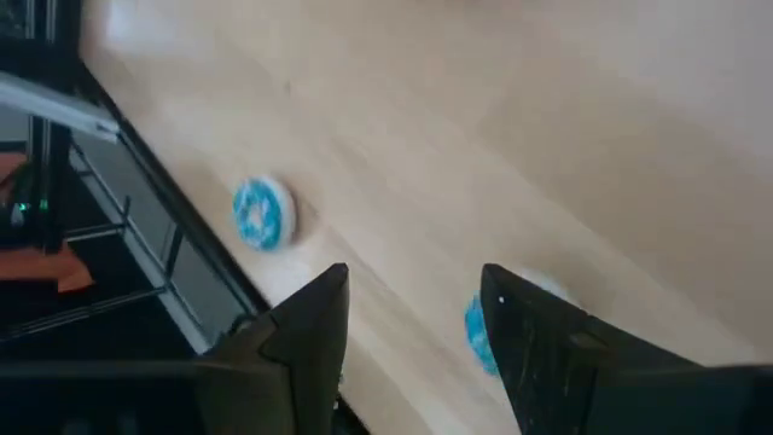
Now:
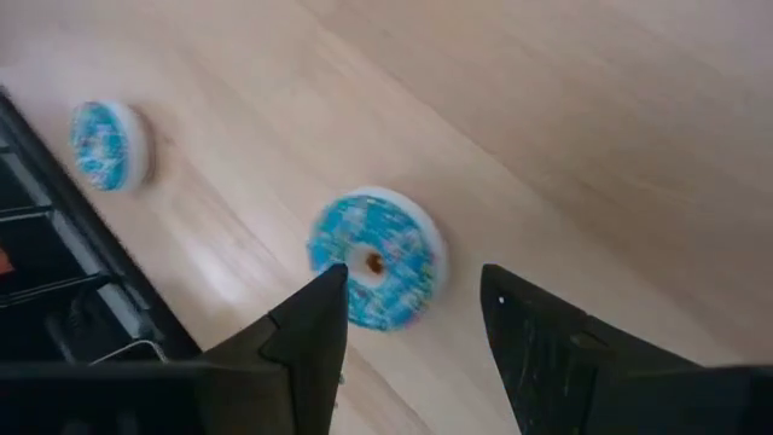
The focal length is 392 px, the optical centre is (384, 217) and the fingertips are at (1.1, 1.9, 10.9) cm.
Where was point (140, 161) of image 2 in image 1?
[289, 227]
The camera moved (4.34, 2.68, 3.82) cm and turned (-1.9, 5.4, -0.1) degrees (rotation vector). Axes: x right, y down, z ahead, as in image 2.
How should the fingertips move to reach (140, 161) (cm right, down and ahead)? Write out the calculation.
In image 1: (289, 227)
Lens distortion: small
Without the rotation = (289, 227) rotated by (1.9, -5.4, 0.1) degrees = (249, 214)
Parallax in x = 249 - 140 = 109 px
Pixels from centre = 249 - 384 = -135 px
Depth = (focal length × move right - pixels from centre × move ahead) / parallax = (392 × 4.34 - (-135) × 3.82) / 109 = (1701.28 - (-515.7)) / 109 = 2216.98 / 109 = 20.3 cm
Right of the camera = (x - centre x) × depth / focal length = (140 - 384) × 20.3 / 392 = -12.6 cm
Down from the camera = (y - centre y) × depth / focal length = (161 - 217) × 20.3 / 392 = -2.9 cm
Offset = (right, down, depth) - fingertips = (-12.6, -2.9, 20.3) - (1.1, 1.9, 10.9) = (-13.7, -4.8, 9.4) cm
Would closing now pinch that exact spot? no
